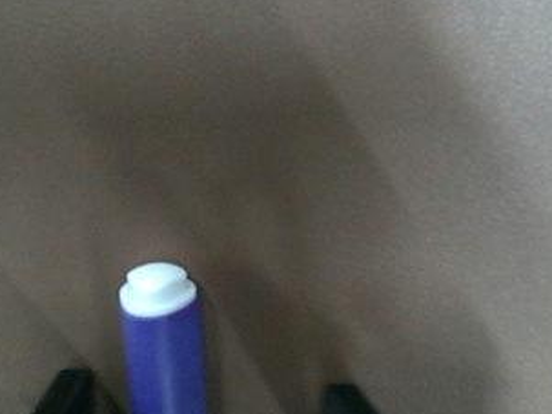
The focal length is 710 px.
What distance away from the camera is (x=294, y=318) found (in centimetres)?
14.0

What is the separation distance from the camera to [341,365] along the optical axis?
0.469 ft

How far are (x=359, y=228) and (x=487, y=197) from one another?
23 mm

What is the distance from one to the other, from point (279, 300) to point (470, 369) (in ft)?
0.13

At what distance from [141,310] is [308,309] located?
1.25 inches

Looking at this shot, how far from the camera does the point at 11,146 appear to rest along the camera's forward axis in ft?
0.43

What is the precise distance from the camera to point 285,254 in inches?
5.28

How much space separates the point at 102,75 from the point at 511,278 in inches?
3.25

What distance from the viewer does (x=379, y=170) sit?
4.94 inches

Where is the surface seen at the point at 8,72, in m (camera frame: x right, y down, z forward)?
(-0.049, -0.024, 0.125)

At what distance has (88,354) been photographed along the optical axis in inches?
5.86

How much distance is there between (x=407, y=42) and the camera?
4.59 inches

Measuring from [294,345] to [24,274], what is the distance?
5.6 cm

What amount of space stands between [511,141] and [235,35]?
5.1 cm

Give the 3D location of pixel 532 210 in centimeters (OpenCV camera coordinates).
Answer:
(4.5, 0.0, 12.7)

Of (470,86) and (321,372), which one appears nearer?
(470,86)

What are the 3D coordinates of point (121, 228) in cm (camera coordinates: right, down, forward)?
(-3.0, 0.4, 13.6)

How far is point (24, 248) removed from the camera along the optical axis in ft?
0.46

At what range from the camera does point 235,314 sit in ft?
0.46

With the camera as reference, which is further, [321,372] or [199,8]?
[321,372]
